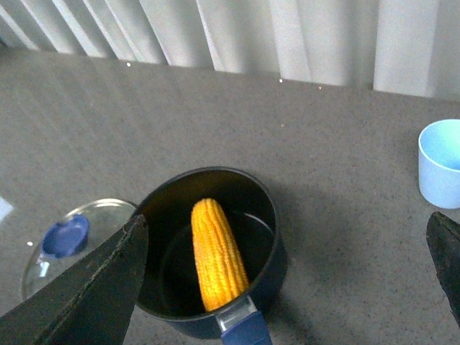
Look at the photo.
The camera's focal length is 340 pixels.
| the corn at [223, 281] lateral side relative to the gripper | Left. |
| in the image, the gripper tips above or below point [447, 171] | Below. |
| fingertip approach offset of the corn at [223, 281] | 137 mm. |
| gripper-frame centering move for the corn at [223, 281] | Left by 42 mm and down by 200 mm. |
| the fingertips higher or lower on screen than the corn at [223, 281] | Higher. |
